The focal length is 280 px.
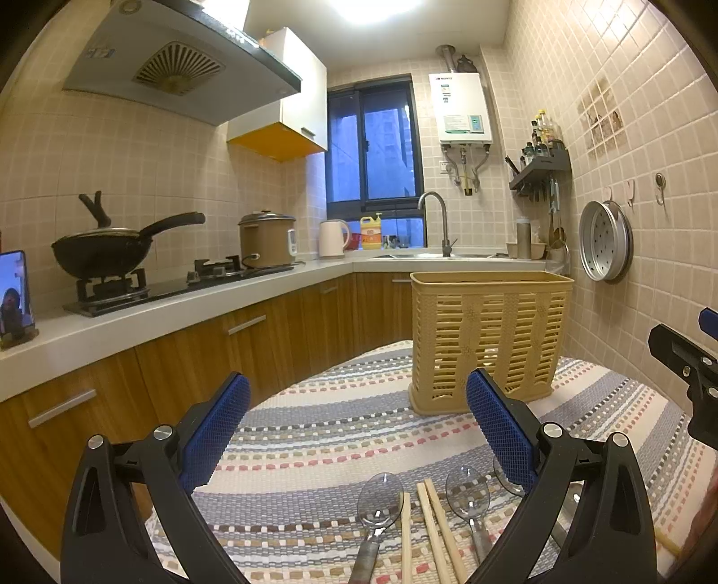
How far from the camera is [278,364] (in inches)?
30.22

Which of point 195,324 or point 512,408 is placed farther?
point 195,324

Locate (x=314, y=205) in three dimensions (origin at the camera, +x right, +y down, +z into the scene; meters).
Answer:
(-0.297, -0.607, 1.734)

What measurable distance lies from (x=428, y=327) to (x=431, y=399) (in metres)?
0.083

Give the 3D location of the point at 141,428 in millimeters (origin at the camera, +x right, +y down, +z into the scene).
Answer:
(-375, 223, 324)

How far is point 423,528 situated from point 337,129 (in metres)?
2.234

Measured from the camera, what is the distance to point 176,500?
0.038m

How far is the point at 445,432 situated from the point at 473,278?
177 millimetres

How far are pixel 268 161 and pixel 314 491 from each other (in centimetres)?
175.6

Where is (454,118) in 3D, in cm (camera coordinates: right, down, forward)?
(58.4, -110.9, 137.0)

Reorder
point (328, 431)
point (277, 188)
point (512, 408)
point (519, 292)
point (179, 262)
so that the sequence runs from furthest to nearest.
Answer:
point (277, 188), point (179, 262), point (328, 431), point (519, 292), point (512, 408)

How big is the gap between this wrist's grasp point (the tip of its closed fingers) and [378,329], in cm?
120.3

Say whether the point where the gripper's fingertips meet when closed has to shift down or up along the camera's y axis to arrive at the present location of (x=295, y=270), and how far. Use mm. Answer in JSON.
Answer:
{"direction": "up", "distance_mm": 133}

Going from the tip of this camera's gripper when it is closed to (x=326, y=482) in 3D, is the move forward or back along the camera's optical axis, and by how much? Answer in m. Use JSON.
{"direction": "forward", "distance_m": 0.063}

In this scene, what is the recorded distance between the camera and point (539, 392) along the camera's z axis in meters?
0.272

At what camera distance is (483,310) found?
248 mm

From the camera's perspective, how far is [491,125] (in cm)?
137.3

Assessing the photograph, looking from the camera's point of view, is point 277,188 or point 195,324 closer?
point 195,324

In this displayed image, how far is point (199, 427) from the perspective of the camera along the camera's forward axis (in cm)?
6.8

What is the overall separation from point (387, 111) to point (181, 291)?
1.865 meters

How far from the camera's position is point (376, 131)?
1.741 m

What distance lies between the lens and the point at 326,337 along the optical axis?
3.510 feet

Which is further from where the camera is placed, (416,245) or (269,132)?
(416,245)

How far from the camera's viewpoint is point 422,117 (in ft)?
5.076

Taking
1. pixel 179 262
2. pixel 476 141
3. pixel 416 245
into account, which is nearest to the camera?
pixel 179 262

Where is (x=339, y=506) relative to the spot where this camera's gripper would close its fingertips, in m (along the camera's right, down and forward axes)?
(-0.016, 0.125, 0.038)

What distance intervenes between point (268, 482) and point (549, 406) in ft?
1.023
